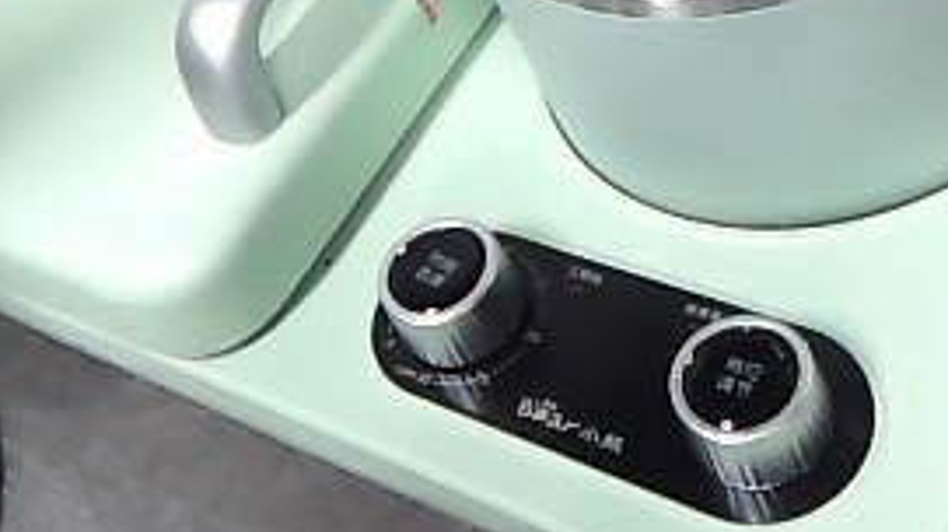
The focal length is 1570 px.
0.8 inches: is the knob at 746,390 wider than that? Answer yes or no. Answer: Yes.
